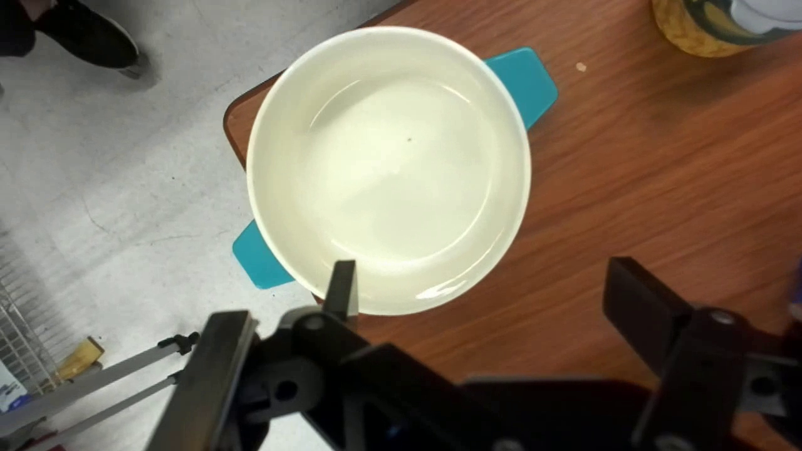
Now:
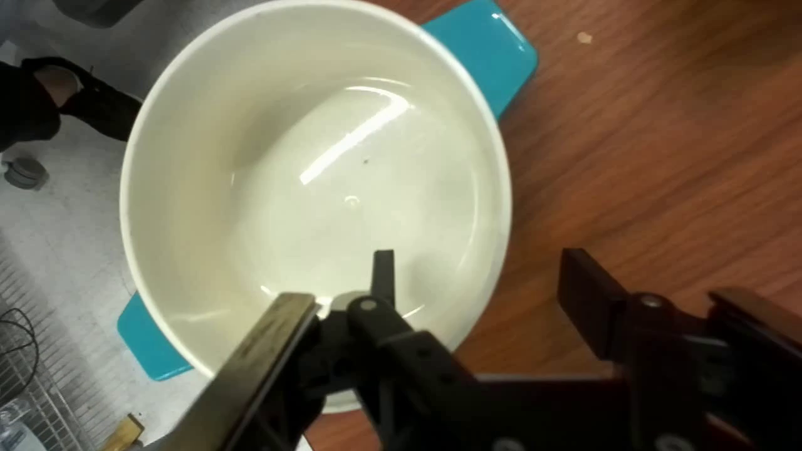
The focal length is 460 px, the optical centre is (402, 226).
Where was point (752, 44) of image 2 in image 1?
[690, 89]
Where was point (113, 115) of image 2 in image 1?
[88, 38]
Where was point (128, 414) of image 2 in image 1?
[87, 337]
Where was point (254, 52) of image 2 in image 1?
[353, 55]
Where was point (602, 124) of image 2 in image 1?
[584, 132]
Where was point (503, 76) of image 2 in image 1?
[533, 102]
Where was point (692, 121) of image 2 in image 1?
[644, 137]
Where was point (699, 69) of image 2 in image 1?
[654, 101]
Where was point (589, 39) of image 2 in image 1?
[584, 68]
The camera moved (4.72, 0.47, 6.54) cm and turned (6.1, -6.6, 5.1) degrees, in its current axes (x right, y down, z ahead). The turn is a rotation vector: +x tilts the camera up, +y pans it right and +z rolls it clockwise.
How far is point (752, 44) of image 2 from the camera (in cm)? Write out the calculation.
Match in image 1: (690, 89)
Lens distortion: small
With the camera's turn undone = (690, 89) rotated by (-6.1, 6.6, -5.1) degrees = (747, 104)
Parallax in y = 104 - 44 = 60 px
Pixels from centre = 104 - 226 = -122 px
Depth = (focal length · move down - pixels from centre · move ahead) / parallax = (460 · 0.47 - (-122) · 6.54) / 60 = (216.2 - (-797.88)) / 60 = 1014.08 / 60 = 16.9 cm
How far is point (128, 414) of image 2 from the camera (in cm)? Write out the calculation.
Match in image 1: (87, 337)
Lens distortion: small
With the camera's turn undone = (87, 337) rotated by (-6.1, 6.6, -5.1) degrees = (163, 406)
Parallax in x = 163 - 128 = 35 px
Pixels from centre = 163 - 402 = -239 px
Depth = (focal length · move right - pixels from centre · move ahead) / parallax = (460 · 4.72 - (-239) · 6.54) / 35 = (2171.2 - (-1563.06)) / 35 = 3734.26 / 35 = 106.7 cm
